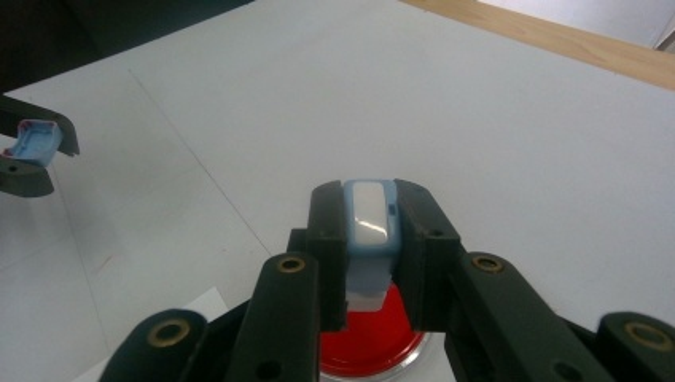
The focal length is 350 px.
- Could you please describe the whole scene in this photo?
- A dark gripper with brass-coloured fittings holds a small light-blue and white object above a pale tabletop, with a round red item beneath it. At the left edge, another dark gripper holds a similar light-blue object. A light wooden strip runs across the top right corner, and the top left corner is dark.
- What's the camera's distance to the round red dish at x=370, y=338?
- 6.0 in.
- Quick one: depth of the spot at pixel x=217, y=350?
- 2.4 in.
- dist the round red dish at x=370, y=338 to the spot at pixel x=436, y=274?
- 3.6 in.
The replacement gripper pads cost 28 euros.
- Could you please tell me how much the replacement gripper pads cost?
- The replacement gripper pads cost 28 euros.
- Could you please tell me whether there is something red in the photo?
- Yes, there is.
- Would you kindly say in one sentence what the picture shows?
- The picture shows a dark gripper holding a small light-blue and white object over a pale surface, with a second gripper at the left edge.
